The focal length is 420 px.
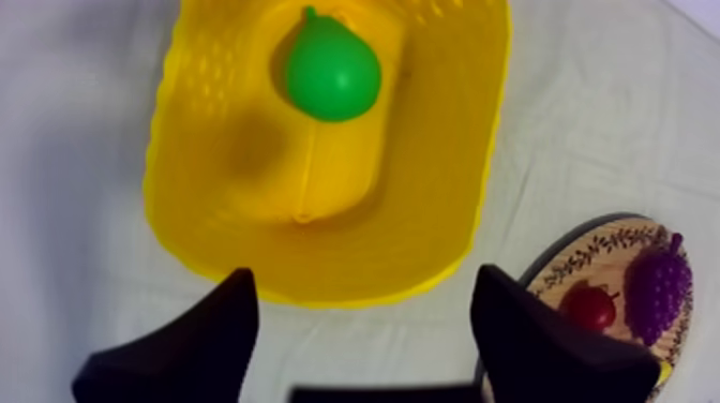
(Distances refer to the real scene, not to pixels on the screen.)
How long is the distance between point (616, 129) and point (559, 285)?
0.561 feet

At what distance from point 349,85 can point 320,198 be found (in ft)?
0.34

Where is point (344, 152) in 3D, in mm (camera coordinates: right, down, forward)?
(-12, -41, 326)

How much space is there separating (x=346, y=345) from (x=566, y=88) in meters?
0.31

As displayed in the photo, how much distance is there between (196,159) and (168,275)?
12.7 cm

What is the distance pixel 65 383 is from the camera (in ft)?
1.03

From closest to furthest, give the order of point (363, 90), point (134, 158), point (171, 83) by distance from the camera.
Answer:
point (171, 83) < point (363, 90) < point (134, 158)

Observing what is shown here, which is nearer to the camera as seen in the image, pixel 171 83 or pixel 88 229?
pixel 171 83

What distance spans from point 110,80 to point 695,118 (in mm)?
629

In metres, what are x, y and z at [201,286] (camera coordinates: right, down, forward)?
(-0.132, 0.069, 0.326)

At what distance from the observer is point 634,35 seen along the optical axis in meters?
0.35

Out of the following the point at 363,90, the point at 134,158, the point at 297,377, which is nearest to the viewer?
the point at 363,90

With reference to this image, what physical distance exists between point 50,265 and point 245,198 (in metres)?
0.20

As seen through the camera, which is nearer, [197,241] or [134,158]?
[197,241]

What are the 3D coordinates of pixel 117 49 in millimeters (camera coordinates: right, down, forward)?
(-199, -127, 282)

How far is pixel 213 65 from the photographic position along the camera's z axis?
24.8 cm

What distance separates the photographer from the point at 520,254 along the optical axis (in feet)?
1.21

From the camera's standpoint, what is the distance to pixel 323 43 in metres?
0.25

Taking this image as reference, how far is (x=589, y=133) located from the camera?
0.36 metres

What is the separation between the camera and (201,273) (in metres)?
0.20

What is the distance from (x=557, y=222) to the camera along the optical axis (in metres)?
0.37

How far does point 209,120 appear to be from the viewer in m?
0.26

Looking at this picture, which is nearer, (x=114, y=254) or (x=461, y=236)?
(x=461, y=236)
